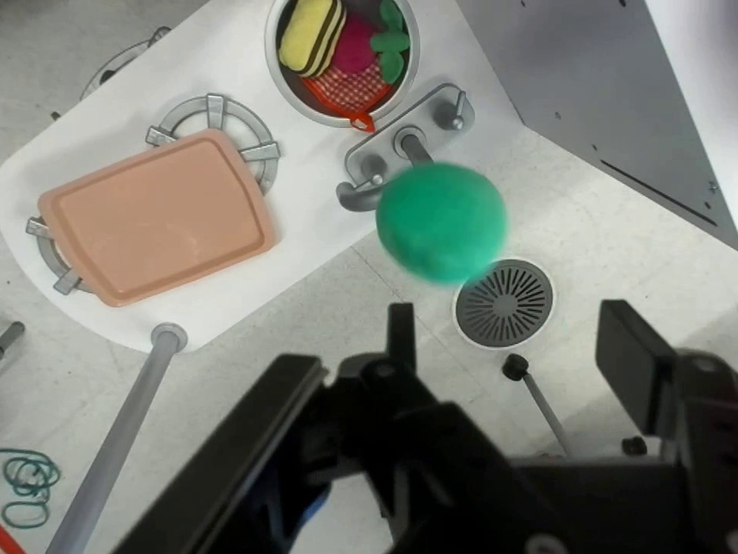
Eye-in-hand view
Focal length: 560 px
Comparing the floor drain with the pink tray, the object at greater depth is the floor drain.
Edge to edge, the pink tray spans 14.9 cm.
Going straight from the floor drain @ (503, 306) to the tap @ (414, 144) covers 69.4 cm.
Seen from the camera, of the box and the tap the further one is the tap.
